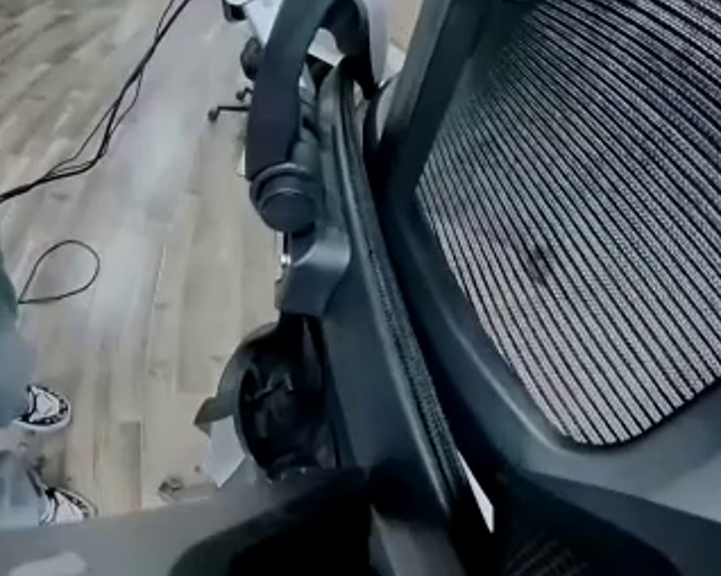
Give me the depth of point x=182, y=305. Roughly 1.19 m.
From the camera's viewpoint, is point x=218, y=336 closer in than point x=223, y=250? (yes/no) Yes.
Along the viewing direction, how far away is point x=153, y=153? Roughly 1.51 m.
Please tell me the depth of point x=171, y=395 as seen from the camera. Roughly 0.99 m.
Distance of point x=202, y=100 from the lens? Roughly 1.93 m.
